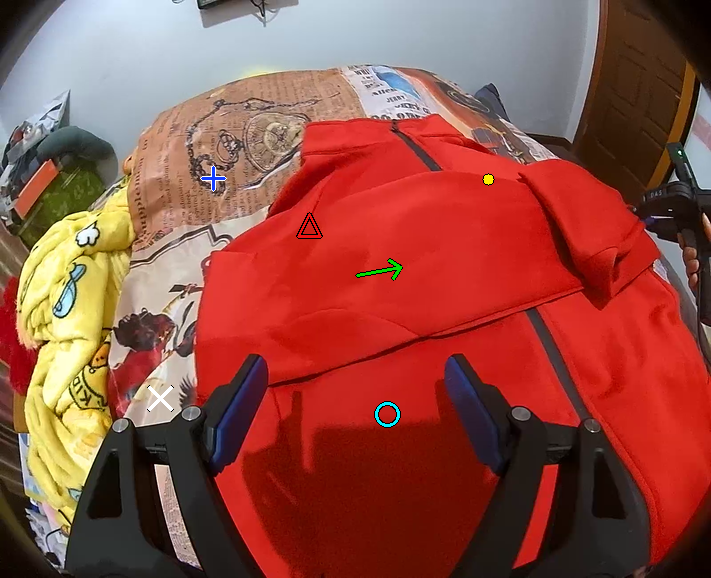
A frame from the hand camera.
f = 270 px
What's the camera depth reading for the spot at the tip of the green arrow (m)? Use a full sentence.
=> The camera's distance to the spot at the tip of the green arrow comes out to 0.186 m.
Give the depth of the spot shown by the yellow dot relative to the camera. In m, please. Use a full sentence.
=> In this image, the depth of the spot shown by the yellow dot is roughly 0.225 m.
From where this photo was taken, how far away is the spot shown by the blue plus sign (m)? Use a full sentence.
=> Relative to the camera, the spot shown by the blue plus sign sits at a depth of 0.351 m.
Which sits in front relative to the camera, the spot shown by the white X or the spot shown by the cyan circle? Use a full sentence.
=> The spot shown by the white X and the spot shown by the cyan circle differ in depth, and the closer of them is the spot shown by the cyan circle.
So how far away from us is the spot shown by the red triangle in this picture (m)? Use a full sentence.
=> Relative to the camera, the spot shown by the red triangle sits at a depth of 0.269 m.
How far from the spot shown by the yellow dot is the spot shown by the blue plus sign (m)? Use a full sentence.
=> Going straight from the spot shown by the blue plus sign to the spot shown by the yellow dot covers 0.370 m.
